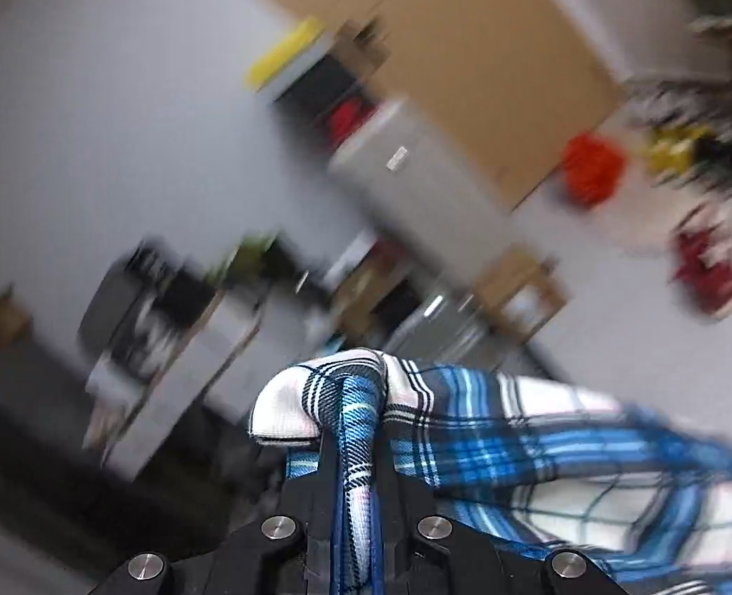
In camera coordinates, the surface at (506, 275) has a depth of 115 cm.
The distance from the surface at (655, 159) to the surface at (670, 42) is 49 cm.
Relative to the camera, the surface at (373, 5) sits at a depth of 126 cm.
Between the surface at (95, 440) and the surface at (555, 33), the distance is 237 cm.
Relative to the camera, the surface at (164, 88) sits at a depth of 130 cm.
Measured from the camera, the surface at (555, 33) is 132 cm away.
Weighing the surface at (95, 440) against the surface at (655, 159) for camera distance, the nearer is the surface at (655, 159).
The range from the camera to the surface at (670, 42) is 101 cm.
